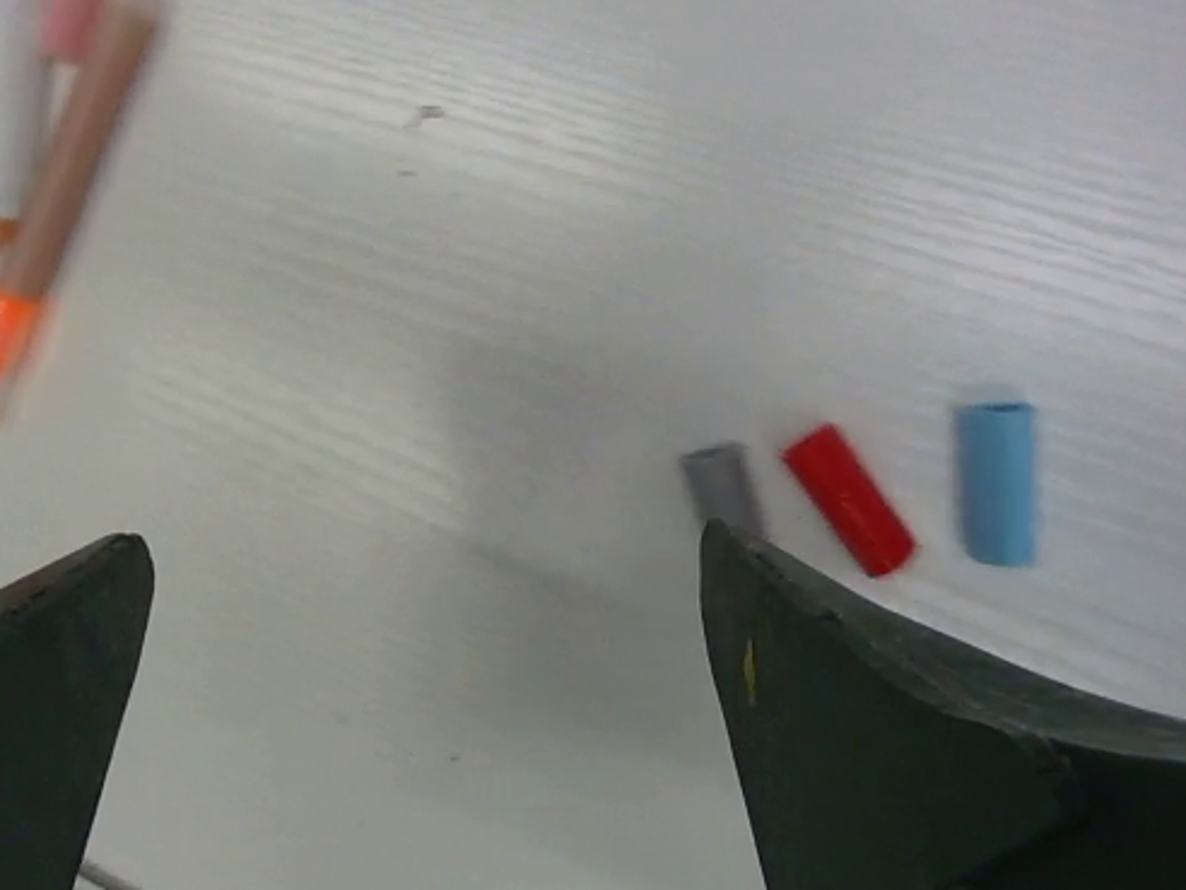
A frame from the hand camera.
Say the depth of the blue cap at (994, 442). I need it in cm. 17.5 cm.
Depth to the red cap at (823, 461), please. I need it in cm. 18.6 cm.
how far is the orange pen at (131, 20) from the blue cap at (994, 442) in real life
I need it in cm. 20.3 cm.
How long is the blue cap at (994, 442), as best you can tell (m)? 0.032 m.
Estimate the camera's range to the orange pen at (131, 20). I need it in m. 0.216 m.
